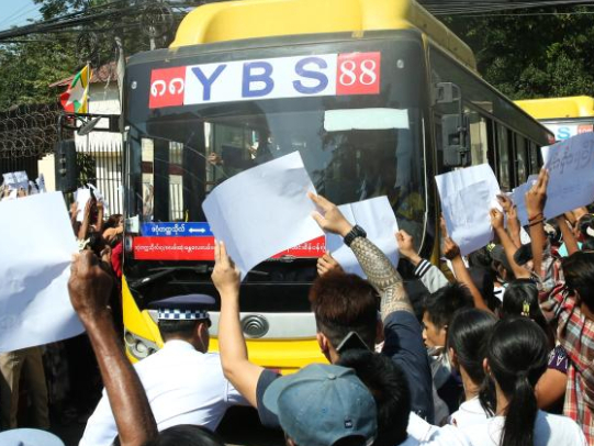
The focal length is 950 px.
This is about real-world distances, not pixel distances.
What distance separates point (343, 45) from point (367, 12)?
87 centimetres

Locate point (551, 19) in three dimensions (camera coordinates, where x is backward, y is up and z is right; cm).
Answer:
(-2685, 574, 718)

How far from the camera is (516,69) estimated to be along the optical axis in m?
28.3

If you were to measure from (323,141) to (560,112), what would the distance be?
12.5 m

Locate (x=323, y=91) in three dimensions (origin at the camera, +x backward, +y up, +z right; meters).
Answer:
(-6.95, 0.96, 0.19)

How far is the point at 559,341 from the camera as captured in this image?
133 inches

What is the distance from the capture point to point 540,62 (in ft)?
90.8

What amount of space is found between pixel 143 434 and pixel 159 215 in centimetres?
464

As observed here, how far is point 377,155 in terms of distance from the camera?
6853 mm

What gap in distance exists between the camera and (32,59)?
4601cm

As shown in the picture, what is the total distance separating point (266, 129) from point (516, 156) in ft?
18.4

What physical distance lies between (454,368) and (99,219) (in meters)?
6.05

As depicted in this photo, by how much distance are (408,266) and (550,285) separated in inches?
115

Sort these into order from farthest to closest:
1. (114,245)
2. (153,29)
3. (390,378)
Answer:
1. (153,29)
2. (114,245)
3. (390,378)

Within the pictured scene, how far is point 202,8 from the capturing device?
26.7 feet

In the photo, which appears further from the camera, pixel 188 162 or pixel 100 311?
pixel 188 162

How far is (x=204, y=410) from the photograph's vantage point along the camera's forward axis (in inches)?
139

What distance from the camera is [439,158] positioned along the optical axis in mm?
7113

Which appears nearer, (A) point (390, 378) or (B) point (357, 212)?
(A) point (390, 378)

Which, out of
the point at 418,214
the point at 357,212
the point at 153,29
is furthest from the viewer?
the point at 153,29

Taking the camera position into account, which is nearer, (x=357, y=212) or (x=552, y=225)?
(x=357, y=212)

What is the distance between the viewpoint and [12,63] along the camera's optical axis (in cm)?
4818

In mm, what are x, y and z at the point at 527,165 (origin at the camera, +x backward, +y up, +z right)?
(-12776, 775, 3100)
